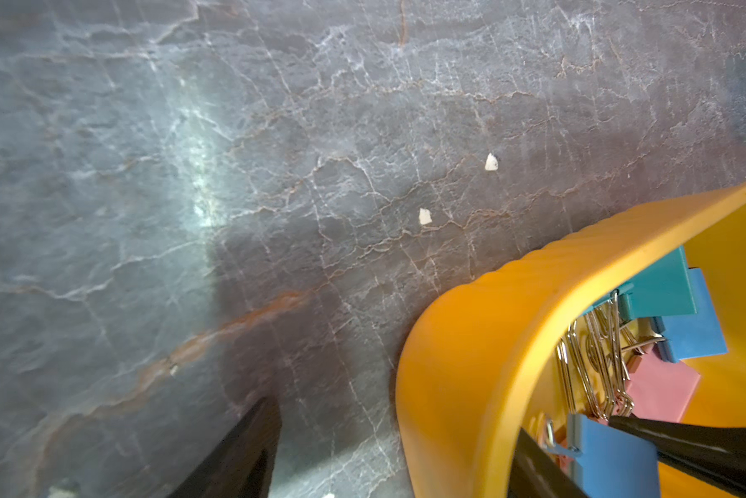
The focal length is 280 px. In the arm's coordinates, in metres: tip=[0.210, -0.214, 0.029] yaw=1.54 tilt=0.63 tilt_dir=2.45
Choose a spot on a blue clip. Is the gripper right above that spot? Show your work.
Blue clip: pixel (614, 469)
Where the gripper would land: (355, 383)
Error right in the picture ≈ 0.103 m
Error up in the picture ≈ -0.038 m
Picture right, in the arm's axes = (cos(yaw), sin(yaw)) = (cos(1.54), sin(1.54)) = (0.031, 1.000)
Picture up, in the arm's axes = (-sin(yaw), cos(yaw)) = (-1.000, 0.031)
Move = error right × picture right + error up × picture up = 0.103 × (0.031, 1.000) + (-0.038) × (-1.000, 0.031) = (0.041, 0.102) m
New position = tip + move = (0.210, -0.214) + (0.041, 0.102) = (0.251, -0.112) m
Distance to move = √(0.041² + 0.102²) = 0.110 m
Lined up (within 0.02 m)? 0.110 ≥ 0.02, so no
